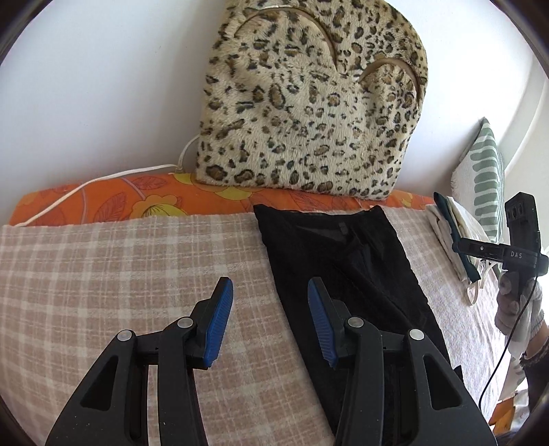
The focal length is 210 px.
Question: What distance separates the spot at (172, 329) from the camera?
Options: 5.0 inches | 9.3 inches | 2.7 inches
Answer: 2.7 inches

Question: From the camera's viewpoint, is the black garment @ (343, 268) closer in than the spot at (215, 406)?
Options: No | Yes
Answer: No

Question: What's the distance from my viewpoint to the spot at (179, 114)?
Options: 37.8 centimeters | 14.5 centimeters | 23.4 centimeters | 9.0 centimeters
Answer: 23.4 centimeters

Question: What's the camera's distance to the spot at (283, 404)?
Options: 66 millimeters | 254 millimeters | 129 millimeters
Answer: 129 millimeters

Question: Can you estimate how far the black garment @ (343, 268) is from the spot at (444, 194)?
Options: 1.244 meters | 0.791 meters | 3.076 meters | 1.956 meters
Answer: 0.791 meters

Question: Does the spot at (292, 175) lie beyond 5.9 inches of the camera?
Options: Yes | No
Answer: Yes

